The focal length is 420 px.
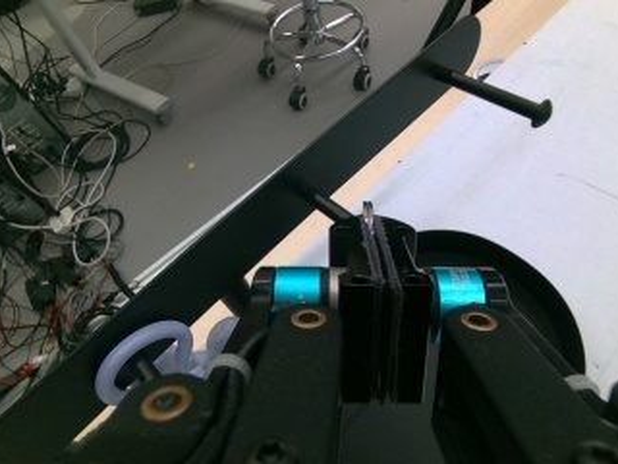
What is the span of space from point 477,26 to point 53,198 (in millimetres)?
1439

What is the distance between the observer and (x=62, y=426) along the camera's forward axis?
111 millimetres

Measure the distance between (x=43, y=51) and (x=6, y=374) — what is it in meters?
1.358

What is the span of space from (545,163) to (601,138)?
0.056m

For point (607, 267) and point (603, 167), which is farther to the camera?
point (603, 167)

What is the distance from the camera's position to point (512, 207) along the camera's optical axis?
320 millimetres

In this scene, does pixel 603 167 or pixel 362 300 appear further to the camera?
pixel 603 167

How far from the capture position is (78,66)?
1600 mm

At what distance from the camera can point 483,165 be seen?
34.6 centimetres

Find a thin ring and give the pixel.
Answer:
(367, 209)

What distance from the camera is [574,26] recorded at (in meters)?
0.417

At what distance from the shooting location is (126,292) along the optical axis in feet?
3.713

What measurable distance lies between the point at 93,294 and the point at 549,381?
1258mm

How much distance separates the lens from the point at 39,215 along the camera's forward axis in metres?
1.238

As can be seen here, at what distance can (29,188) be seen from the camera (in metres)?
1.223

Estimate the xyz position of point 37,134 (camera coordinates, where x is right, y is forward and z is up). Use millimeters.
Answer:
(-847, 1344, 305)

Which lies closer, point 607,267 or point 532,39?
point 607,267

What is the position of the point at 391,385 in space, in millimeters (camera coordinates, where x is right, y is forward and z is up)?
(17, 84, -31)
